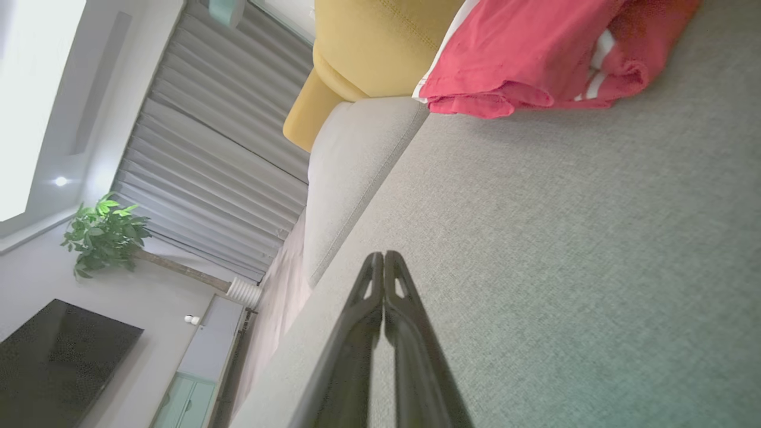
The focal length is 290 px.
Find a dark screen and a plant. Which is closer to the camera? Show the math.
Dark screen: pixel (54, 356), depth ≈ 205.4 cm
Plant: pixel (107, 238), depth ≈ 299.3 cm
Depths: 205.4 < 299.3
Closer to the camera: dark screen
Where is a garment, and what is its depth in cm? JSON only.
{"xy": [535, 54], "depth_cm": 15.4}
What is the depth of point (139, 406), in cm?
217.6
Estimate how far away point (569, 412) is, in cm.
12.7
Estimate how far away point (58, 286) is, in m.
2.53
